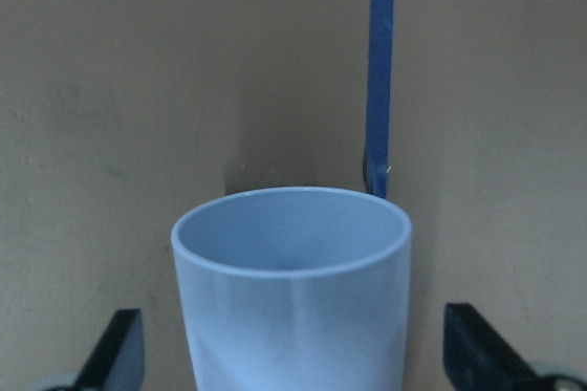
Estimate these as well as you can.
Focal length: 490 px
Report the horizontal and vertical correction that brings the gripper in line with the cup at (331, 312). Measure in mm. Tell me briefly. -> 10 mm right and 12 mm up, then it's aligned.
